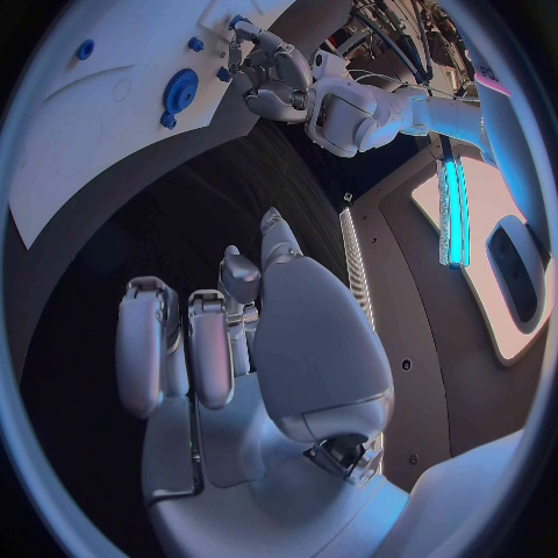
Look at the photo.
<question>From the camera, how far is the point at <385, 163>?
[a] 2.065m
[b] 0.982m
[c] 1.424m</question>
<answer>a</answer>
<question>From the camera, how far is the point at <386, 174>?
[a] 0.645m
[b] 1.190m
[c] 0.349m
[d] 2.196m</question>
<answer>d</answer>
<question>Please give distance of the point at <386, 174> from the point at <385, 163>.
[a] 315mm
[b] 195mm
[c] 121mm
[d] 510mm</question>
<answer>b</answer>
